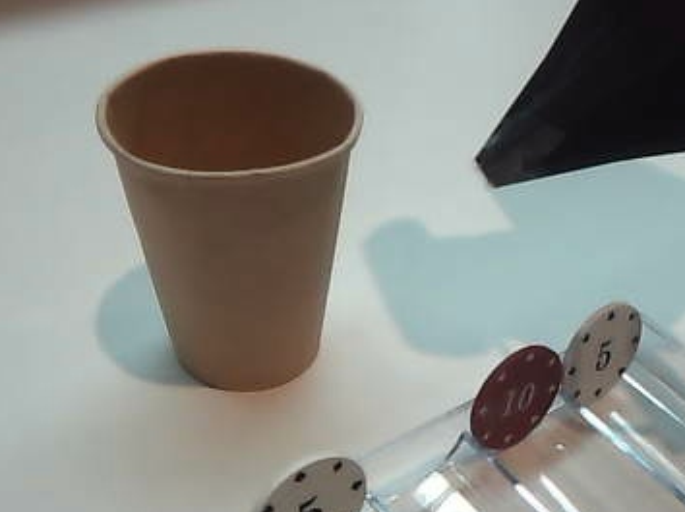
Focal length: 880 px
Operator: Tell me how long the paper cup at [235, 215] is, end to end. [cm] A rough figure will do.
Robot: It's 11 cm long.
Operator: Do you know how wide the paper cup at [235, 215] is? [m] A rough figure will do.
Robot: I'd say 0.06 m.
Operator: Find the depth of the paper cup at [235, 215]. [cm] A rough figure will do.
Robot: I'd say 25 cm.
